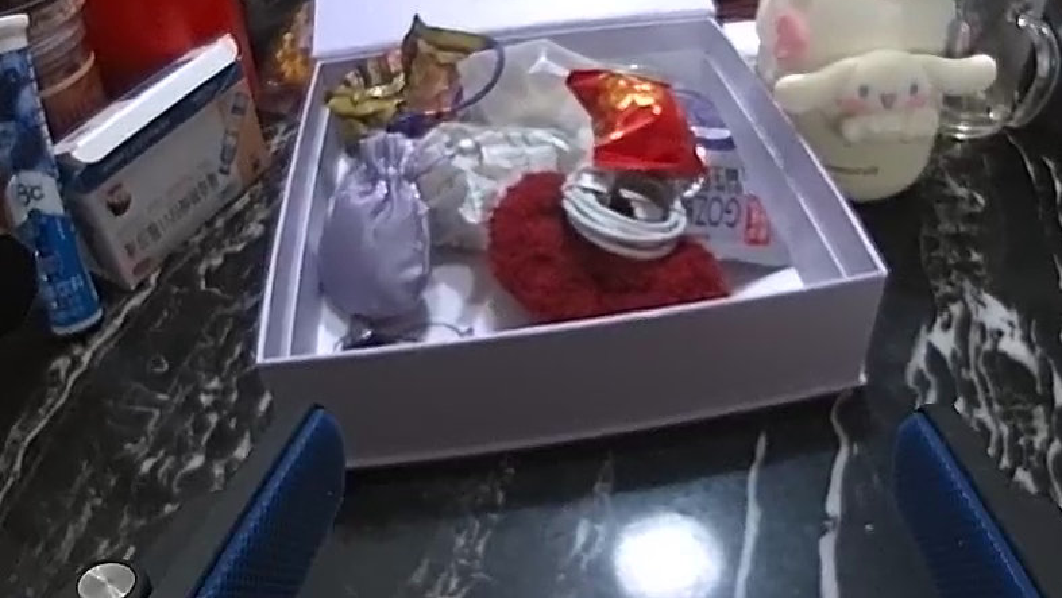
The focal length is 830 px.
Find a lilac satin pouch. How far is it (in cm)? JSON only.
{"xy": [375, 239], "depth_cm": 32.1}
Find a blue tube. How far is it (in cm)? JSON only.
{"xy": [31, 192], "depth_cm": 30.3}
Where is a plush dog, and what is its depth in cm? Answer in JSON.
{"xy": [876, 68], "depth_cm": 34.0}
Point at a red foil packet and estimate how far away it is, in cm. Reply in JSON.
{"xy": [638, 118], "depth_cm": 33.4}
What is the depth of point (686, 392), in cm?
29.3
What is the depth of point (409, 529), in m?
0.264
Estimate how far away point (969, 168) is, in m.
0.435
